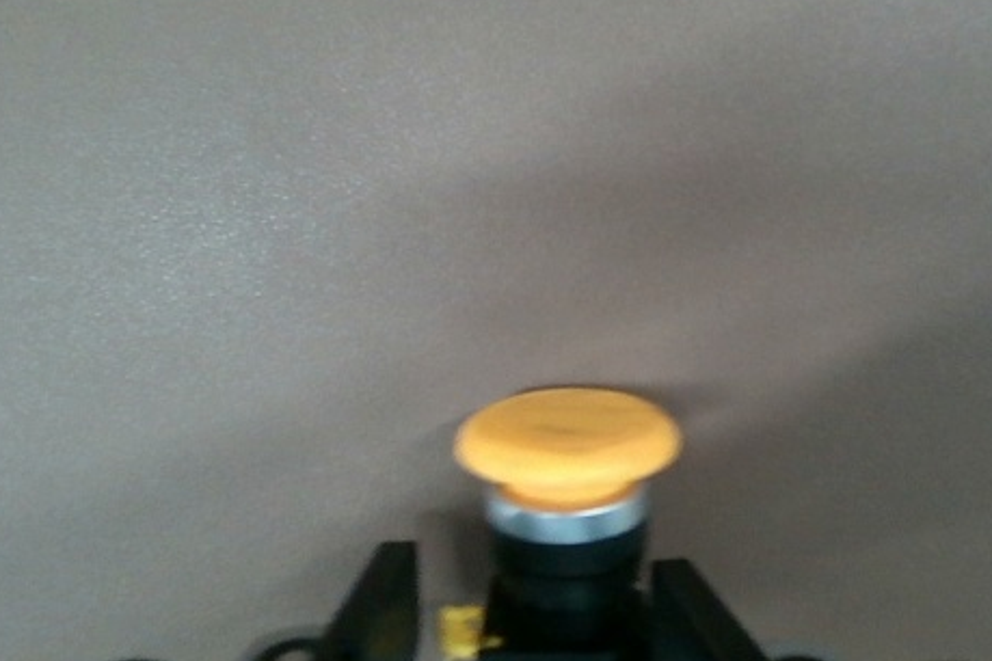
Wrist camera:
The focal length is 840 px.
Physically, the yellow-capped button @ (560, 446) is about 4.2 cm in length.
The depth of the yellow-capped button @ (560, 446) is 14.7 cm.
